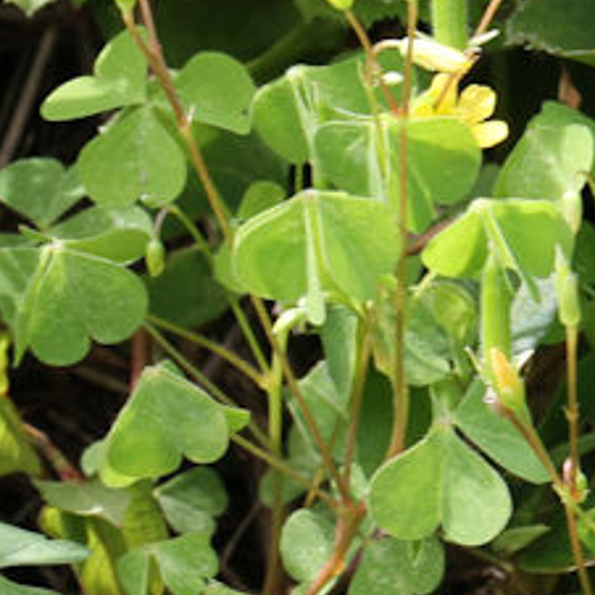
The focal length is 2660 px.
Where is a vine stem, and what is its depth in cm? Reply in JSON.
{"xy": [219, 211], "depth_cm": 25.9}
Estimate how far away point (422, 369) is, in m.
0.257
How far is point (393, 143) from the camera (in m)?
0.245
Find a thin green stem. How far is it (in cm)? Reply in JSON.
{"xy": [404, 248], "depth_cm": 24.2}
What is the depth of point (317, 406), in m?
0.268
